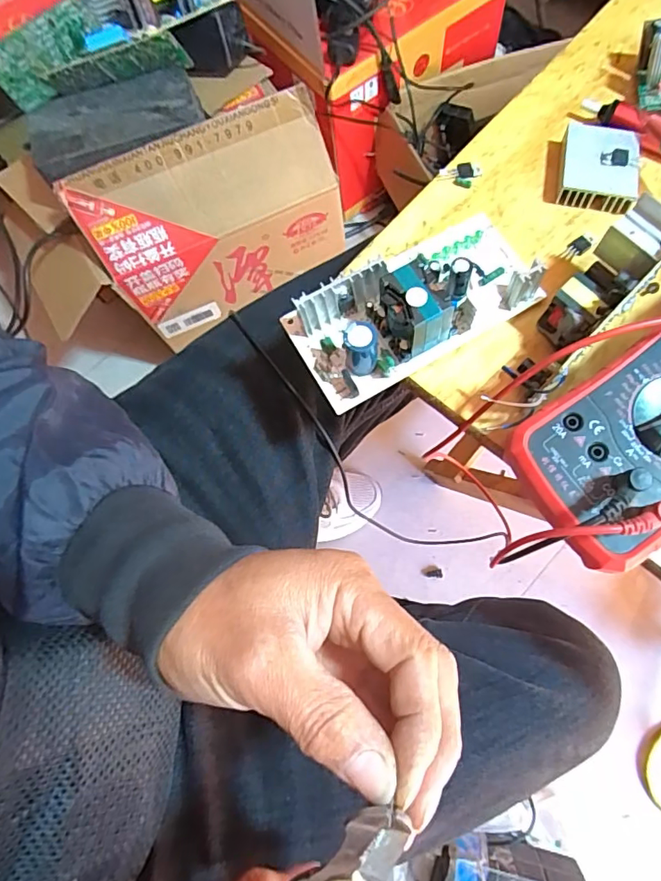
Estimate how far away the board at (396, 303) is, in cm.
29.5
